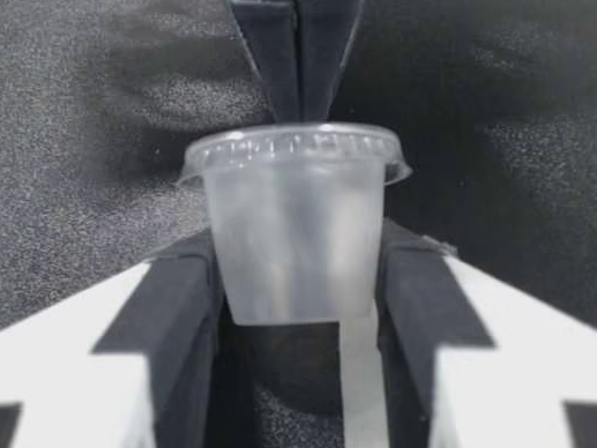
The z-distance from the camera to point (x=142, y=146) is 167 millimetres.
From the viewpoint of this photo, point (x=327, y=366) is 142 millimetres away.
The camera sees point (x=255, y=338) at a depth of 146 millimetres.
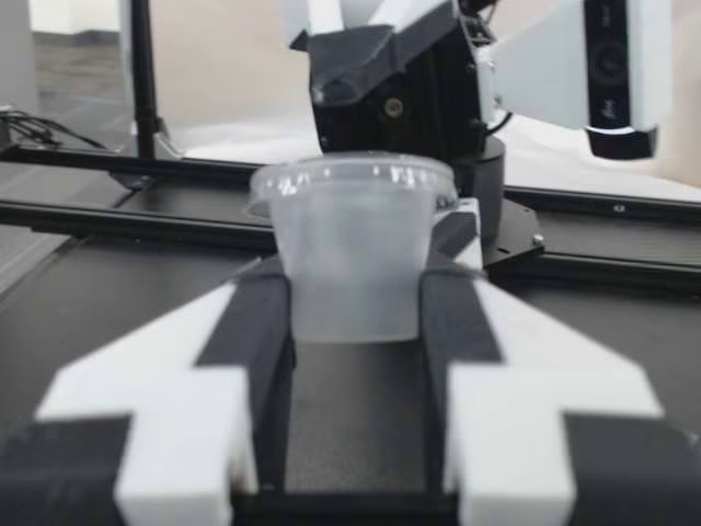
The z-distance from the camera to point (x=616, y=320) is 534 millimetres.
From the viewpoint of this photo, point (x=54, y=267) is 575 millimetres away.
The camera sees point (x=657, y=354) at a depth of 492 millimetres.
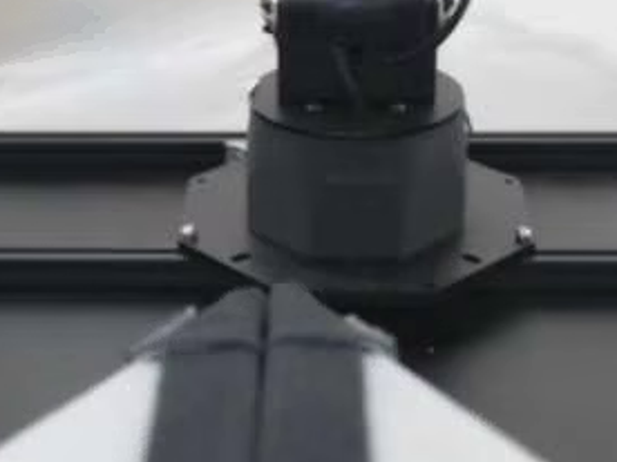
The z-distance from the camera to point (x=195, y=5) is 1072 millimetres.
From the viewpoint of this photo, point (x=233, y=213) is 833 millimetres away.
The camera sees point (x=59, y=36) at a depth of 1052 millimetres.
